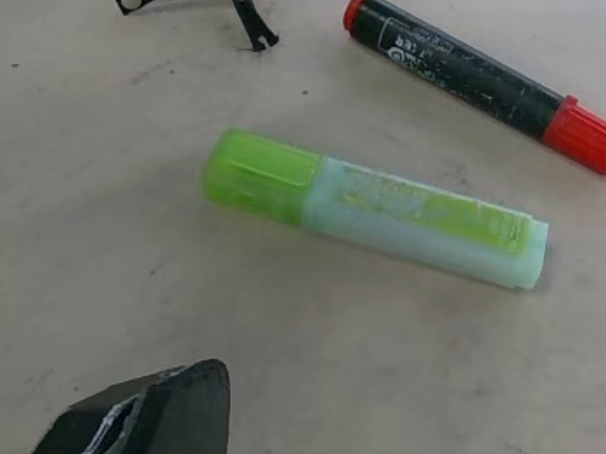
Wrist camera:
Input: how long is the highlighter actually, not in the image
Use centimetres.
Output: 10.5 cm
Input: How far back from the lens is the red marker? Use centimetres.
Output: 23.9 cm
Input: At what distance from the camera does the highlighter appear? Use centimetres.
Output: 20.6 cm
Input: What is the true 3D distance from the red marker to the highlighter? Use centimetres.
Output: 7.2 cm
